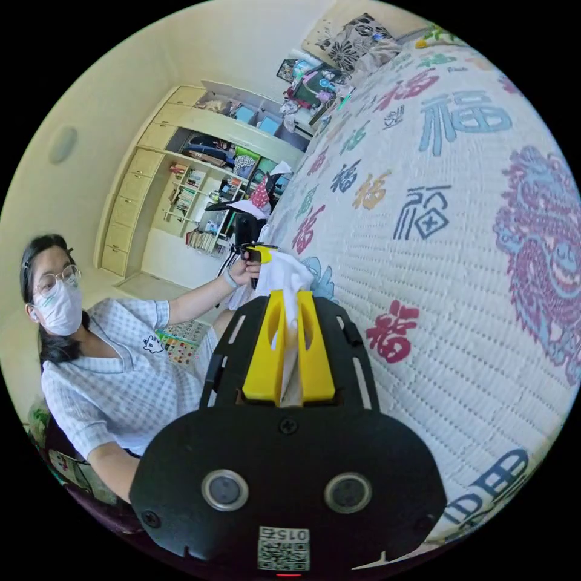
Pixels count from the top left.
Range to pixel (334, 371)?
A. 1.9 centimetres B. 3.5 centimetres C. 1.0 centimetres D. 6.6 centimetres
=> D
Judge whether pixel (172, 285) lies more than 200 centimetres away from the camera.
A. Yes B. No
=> A
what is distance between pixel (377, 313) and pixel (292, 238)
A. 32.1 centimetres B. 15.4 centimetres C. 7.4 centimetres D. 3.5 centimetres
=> A
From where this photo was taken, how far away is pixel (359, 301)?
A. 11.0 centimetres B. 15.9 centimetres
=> B
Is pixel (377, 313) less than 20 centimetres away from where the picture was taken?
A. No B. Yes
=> B
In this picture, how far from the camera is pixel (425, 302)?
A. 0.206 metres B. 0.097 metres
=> B
